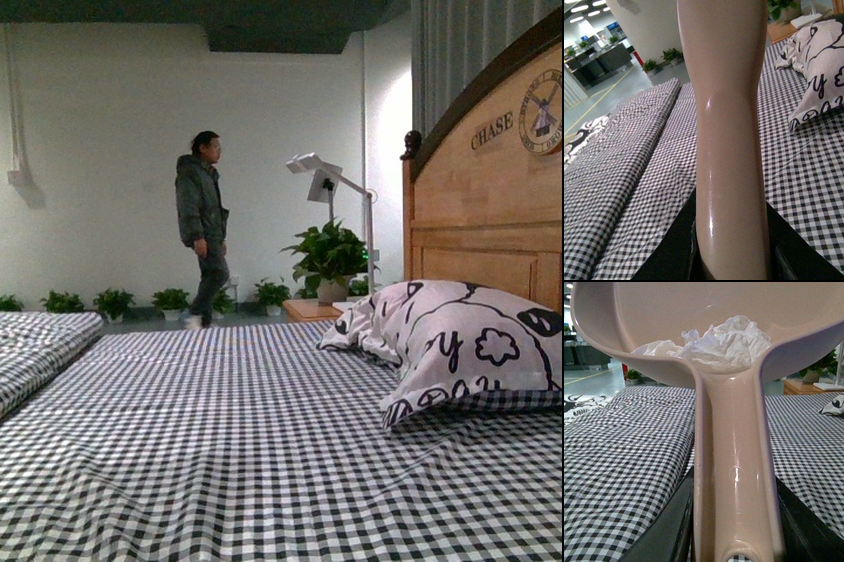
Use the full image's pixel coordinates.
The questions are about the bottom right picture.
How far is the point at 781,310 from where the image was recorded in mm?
179

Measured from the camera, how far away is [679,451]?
725 mm

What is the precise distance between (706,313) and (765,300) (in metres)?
0.05

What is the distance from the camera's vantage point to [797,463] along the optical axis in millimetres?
768

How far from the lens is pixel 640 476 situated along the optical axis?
0.57 meters

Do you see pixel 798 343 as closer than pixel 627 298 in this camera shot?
Yes

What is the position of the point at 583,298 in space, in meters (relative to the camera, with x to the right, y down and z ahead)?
(-0.093, -0.095, 0.182)

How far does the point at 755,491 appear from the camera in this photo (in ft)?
0.26

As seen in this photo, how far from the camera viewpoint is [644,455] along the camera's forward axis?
26.19 inches

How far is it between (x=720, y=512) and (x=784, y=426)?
1104 mm

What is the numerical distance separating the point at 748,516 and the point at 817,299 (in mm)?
168

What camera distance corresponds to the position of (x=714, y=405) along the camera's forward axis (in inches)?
4.08

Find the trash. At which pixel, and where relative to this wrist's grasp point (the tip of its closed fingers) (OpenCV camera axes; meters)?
(718, 343), offset (-0.003, -0.069, 0.035)

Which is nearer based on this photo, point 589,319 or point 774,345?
point 774,345

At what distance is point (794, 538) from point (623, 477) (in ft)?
1.80

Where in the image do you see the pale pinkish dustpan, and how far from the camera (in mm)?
(669, 317), 206 mm

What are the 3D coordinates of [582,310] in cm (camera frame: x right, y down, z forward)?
(-9.2, -8.5, 17.8)

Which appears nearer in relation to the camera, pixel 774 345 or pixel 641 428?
pixel 774 345

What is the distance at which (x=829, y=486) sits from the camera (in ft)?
2.08
